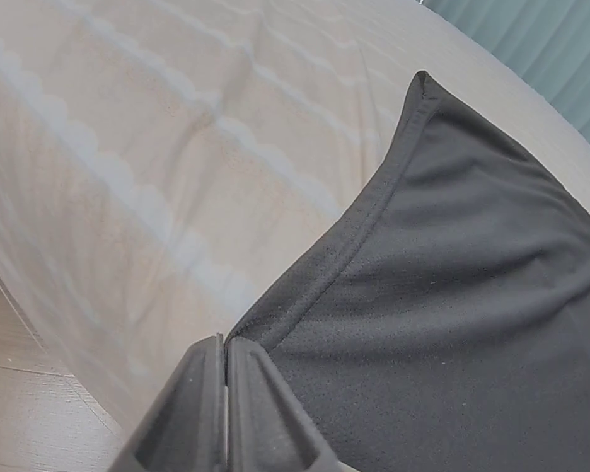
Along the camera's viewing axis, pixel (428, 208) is 21.9 cm out.
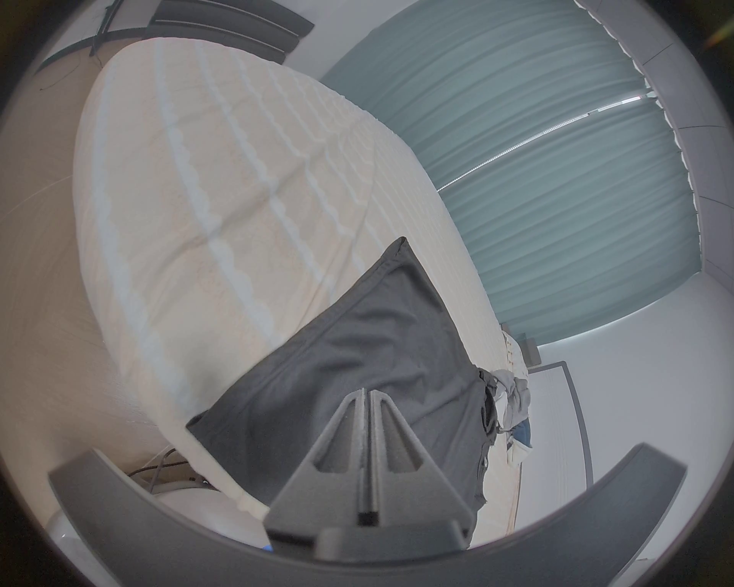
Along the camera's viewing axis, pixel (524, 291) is 145.7 cm out.
